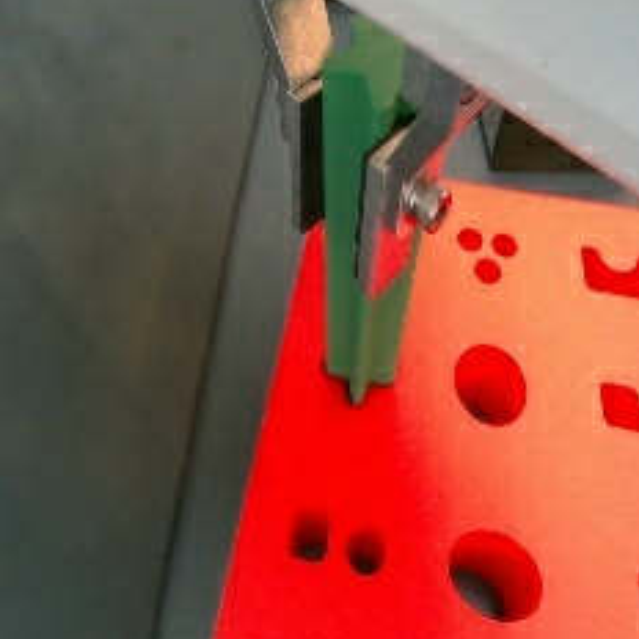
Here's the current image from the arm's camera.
Between pixel x=205, y=285 and pixel x=114, y=315, the one lying at greater depth is pixel x=205, y=285.
Between pixel x=395, y=163 and pixel x=431, y=381, the one lying at greater depth is pixel x=431, y=381.
Between pixel x=499, y=499 and pixel x=174, y=150, the one lying at greater depth is pixel x=174, y=150.
The camera is separated from pixel x=271, y=400 by 21 cm.
A string stretched from pixel x=431, y=381 to pixel x=174, y=150 would measure 21 cm.
A string stretched from pixel x=271, y=400 to pixel x=205, y=285 would measure 11 cm.
The estimated distance from pixel x=114, y=315 to pixel x=395, y=163 is 19 cm.
